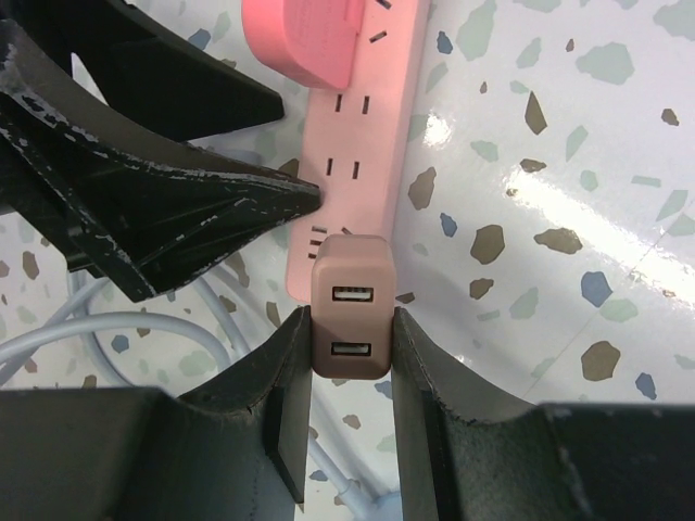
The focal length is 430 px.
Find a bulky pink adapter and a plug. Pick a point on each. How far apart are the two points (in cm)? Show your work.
Bulky pink adapter: pixel (305, 38), depth ≈ 14.4 cm
Plug: pixel (353, 274), depth ≈ 12.7 cm
Offset in the image plane ≈ 8.1 cm
Depth offset = 14.4 − 12.7 = 1.7 cm
Distance = √(offset in the image plane² + depth offset²) = √(8.1² + 1.7²) = 8.3 cm
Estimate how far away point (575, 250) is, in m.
0.188
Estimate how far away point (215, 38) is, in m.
0.239
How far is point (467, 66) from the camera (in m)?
0.196
